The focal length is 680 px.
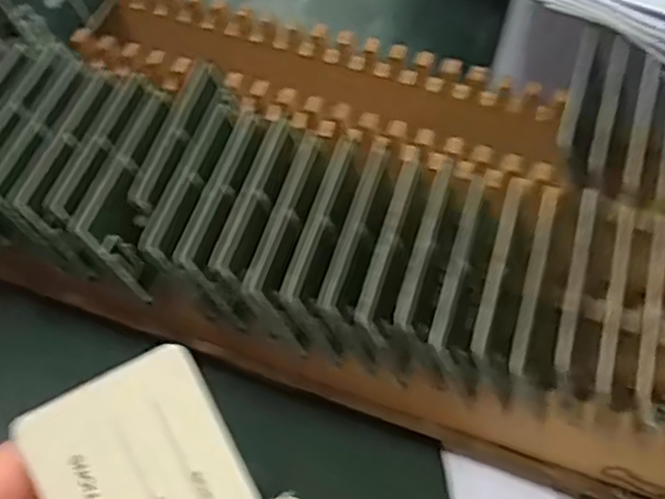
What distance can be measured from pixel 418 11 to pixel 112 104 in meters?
0.27

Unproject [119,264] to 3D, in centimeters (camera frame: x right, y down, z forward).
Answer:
(-8.7, 0.6, 26.5)

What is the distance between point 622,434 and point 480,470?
6.3 centimetres

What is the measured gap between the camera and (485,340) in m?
0.34

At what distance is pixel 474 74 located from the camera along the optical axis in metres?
0.38

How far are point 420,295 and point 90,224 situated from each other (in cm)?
16.2

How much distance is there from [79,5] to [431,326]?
0.25m

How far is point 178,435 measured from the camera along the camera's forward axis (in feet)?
0.59

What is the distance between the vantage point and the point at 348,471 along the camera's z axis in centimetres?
34.0

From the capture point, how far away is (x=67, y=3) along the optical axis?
0.35 meters

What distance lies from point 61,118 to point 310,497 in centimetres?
21.5

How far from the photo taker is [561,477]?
32.4 cm

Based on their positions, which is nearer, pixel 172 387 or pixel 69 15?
pixel 172 387

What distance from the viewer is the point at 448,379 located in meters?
0.33

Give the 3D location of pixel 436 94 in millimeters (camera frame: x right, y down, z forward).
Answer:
(50, -78, 378)

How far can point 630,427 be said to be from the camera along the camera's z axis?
311 millimetres

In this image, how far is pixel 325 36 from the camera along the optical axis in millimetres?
376

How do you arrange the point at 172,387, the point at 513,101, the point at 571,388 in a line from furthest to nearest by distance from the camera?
1. the point at 513,101
2. the point at 571,388
3. the point at 172,387

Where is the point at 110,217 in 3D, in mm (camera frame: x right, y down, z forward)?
(-89, -12, 262)

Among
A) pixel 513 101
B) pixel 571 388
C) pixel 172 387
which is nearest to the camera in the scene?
pixel 172 387

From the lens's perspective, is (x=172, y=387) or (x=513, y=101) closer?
(x=172, y=387)

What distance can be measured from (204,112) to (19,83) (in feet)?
0.27
